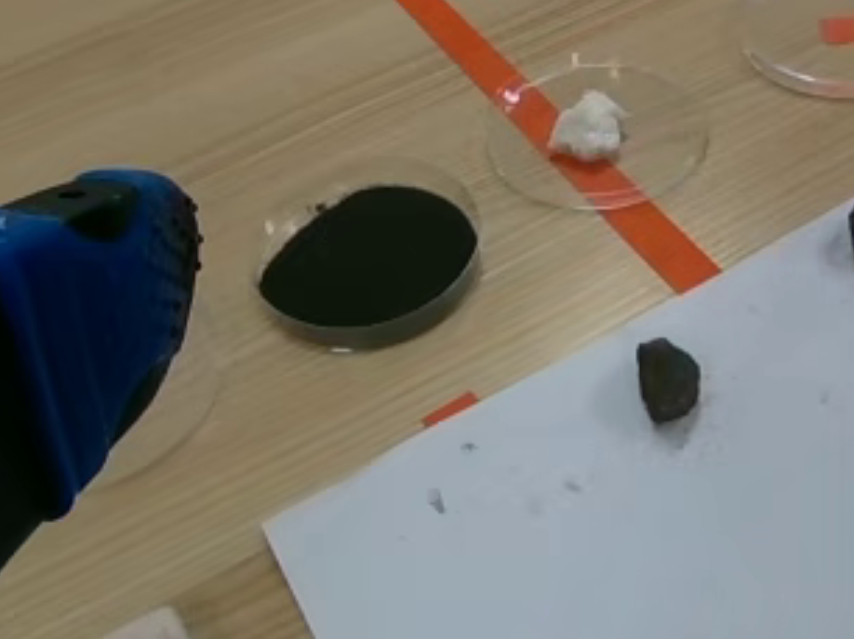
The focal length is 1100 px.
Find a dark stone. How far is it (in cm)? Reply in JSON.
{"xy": [668, 378], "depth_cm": 35.2}
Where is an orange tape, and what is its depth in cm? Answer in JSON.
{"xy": [651, 232], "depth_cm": 41.9}
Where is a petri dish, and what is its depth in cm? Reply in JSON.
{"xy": [849, 32], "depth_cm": 49.5}
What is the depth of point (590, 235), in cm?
42.1
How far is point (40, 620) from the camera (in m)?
0.330
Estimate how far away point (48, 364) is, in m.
0.092
